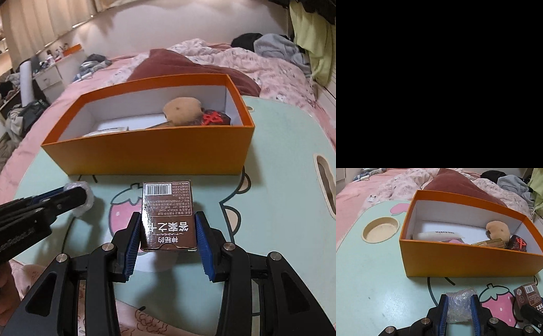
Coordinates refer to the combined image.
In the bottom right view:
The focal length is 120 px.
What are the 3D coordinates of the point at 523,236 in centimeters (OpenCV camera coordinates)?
(19.1, -4.3, 22.4)

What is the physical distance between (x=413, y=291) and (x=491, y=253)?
0.346 feet

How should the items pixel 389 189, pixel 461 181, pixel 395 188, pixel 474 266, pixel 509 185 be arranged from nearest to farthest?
pixel 474 266 → pixel 461 181 → pixel 395 188 → pixel 389 189 → pixel 509 185

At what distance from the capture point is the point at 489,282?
0.542 ft

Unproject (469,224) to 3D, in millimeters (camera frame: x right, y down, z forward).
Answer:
(60, -58, 240)

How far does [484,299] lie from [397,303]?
4.60 inches

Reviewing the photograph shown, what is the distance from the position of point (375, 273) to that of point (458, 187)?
308 mm

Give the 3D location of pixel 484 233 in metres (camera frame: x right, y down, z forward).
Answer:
(0.094, -0.041, 0.236)

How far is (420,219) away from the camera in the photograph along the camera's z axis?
228mm

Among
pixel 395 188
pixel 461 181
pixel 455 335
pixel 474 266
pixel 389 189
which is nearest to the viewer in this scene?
pixel 455 335

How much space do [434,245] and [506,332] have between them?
0.298ft

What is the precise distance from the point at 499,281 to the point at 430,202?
0.594 ft

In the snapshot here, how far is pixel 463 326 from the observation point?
4.71 inches

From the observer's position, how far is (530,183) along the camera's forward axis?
722 mm

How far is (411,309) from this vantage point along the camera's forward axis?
127mm

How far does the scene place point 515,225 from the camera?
23.8cm

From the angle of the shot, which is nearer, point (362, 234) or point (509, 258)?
point (509, 258)

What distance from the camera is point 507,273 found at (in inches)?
6.54

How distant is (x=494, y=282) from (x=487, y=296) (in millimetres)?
31

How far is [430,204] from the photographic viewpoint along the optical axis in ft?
0.667

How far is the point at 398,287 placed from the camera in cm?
14.3

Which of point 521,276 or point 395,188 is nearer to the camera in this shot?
point 521,276
